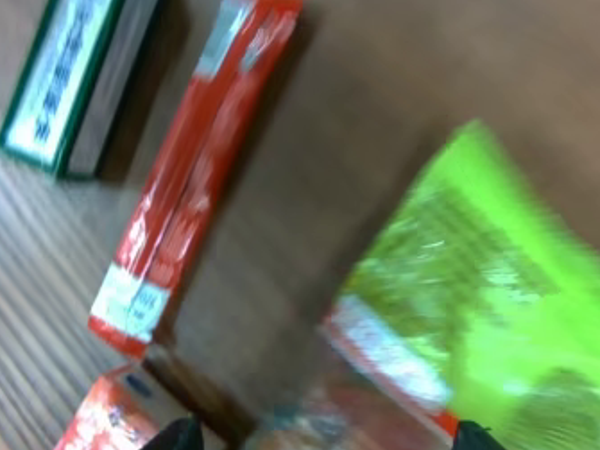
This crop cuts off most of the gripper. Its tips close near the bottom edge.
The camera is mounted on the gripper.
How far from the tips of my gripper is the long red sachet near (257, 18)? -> 17.0 cm, roughly.
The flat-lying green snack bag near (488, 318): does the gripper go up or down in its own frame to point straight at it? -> It's down.
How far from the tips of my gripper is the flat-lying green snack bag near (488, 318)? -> 11.0 cm, roughly.
